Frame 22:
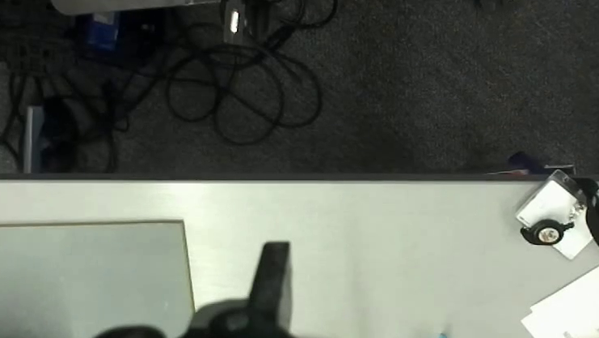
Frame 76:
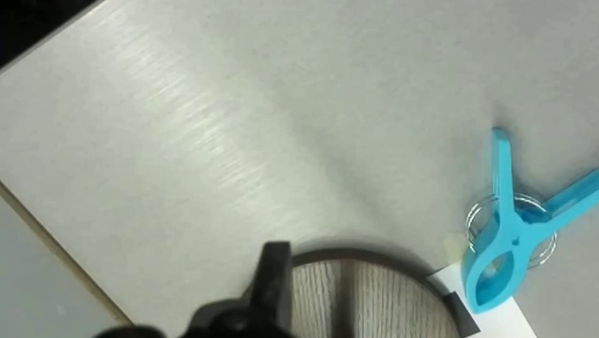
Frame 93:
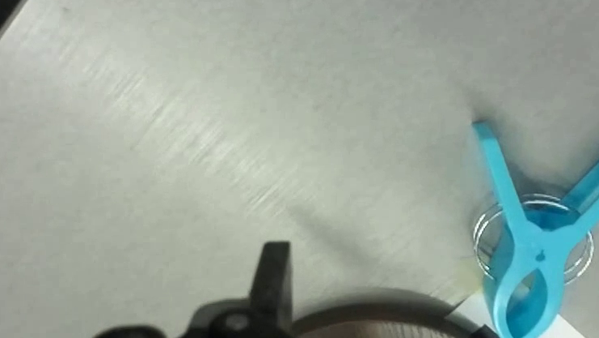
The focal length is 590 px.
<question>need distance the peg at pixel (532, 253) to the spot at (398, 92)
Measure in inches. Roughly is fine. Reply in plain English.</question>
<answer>Taking depth into account, the peg at pixel (532, 253) and the spot at (398, 92) are 4 in apart.</answer>
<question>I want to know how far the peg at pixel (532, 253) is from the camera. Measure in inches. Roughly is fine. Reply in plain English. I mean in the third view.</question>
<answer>The peg at pixel (532, 253) is at a depth of 11 in.</answer>
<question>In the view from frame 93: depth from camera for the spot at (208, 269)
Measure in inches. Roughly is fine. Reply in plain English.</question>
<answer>Judging by eye, the spot at (208, 269) is 12 in from the camera.</answer>
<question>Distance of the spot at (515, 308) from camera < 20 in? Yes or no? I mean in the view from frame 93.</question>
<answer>Yes.</answer>
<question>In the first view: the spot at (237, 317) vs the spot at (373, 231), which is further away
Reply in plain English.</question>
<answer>Comparing the spot at (237, 317) with the spot at (373, 231), the object at greater depth is the spot at (373, 231).</answer>
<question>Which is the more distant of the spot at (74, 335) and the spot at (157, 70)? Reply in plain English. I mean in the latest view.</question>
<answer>Given the spot at (74, 335) and the spot at (157, 70), the farther one from the lens is the spot at (74, 335).</answer>
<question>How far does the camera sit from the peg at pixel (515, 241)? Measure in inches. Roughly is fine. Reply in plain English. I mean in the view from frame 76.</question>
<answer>The camera depth at the peg at pixel (515, 241) is 14 in.</answer>
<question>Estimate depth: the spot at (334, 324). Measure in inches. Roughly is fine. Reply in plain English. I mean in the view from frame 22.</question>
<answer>The camera is separated from the spot at (334, 324) by 27 in.</answer>
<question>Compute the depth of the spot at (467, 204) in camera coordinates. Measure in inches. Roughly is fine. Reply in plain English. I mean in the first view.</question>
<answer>The spot at (467, 204) lies at roughly 25 in from the camera.</answer>
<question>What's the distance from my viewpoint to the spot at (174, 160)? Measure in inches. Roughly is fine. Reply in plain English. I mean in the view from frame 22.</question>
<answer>The spot at (174, 160) has a depth from the camera of 59 in.</answer>
